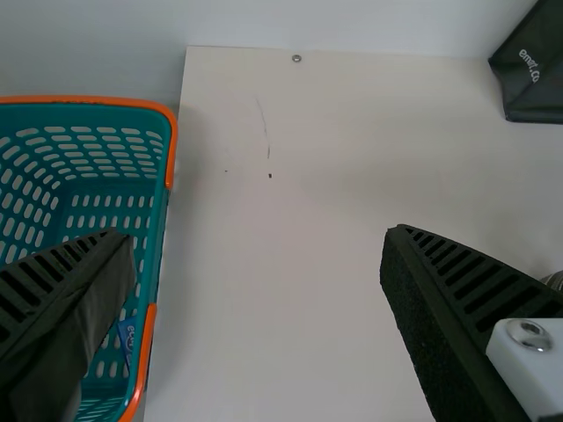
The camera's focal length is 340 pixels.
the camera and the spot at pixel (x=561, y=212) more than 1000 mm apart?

No

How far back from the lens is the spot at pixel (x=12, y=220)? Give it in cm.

46.7 cm

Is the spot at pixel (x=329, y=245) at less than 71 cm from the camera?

Yes

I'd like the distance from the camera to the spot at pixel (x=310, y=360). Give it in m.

0.370 m

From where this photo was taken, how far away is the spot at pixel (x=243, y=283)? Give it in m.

0.397 m

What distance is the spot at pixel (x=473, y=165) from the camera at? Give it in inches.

18.7 in

